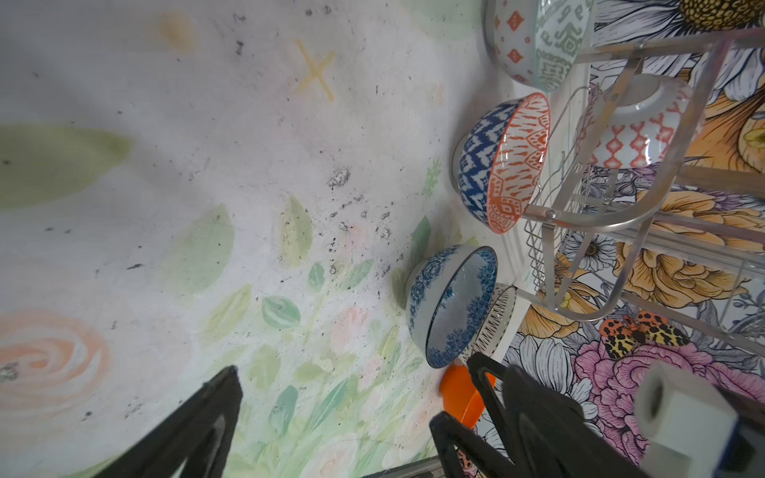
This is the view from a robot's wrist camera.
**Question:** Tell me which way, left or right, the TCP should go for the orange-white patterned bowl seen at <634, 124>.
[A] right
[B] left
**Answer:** A

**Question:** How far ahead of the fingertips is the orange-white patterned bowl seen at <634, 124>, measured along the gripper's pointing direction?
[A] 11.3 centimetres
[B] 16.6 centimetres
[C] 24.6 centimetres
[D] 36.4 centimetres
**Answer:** C

